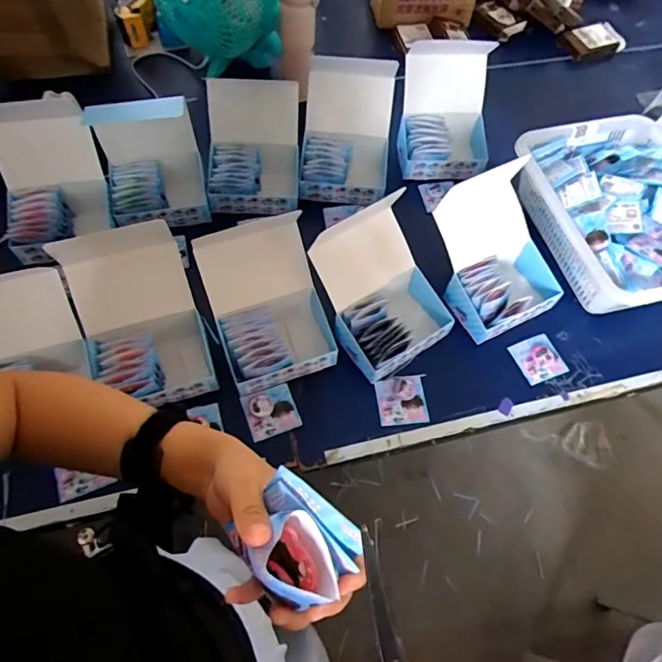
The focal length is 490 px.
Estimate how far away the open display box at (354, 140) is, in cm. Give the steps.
Edge pixels: (355, 57), (339, 204)
True size ~ 24.8 cm
Apparent size = sqrt((355 - 339)**2 + (204 - 57)**2) = 148 px
Distance = focal length * true size / apparent size = 490 * 24.8 / 148 = 82.1 cm
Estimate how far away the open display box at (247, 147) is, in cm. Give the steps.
Edge pixels: (250, 79), (250, 214)
True size ~ 21.6 cm
Apparent size = 214 - 79 = 135 px
Distance = focal length * true size / apparent size = 490 * 21.6 / 135 = 78.4 cm
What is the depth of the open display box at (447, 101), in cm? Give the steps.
Edge pixels: (452, 40), (439, 180)
True size ~ 24.8 cm
Apparent size = sqrt((452 - 439)**2 + (180 - 40)**2) = 141 px
Distance = focal length * true size / apparent size = 490 * 24.8 / 141 = 86.2 cm
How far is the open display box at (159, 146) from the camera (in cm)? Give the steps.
Edge pixels: (151, 98), (172, 227)
True size ~ 20.9 cm
Apparent size = sqrt((172 - 151)**2 + (227 - 98)**2) = 131 px
Distance = focal length * true size / apparent size = 490 * 20.9 / 131 = 78.2 cm
